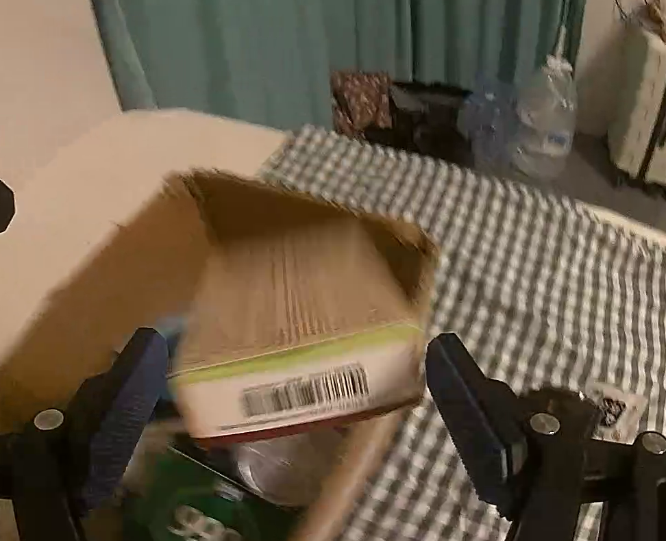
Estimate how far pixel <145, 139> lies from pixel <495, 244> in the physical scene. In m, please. 0.55
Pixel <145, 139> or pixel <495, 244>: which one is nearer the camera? pixel <495, 244>
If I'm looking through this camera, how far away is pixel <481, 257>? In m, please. 0.42
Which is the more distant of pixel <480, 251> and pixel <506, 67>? pixel <506, 67>
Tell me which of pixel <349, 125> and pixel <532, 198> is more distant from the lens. pixel <349, 125>
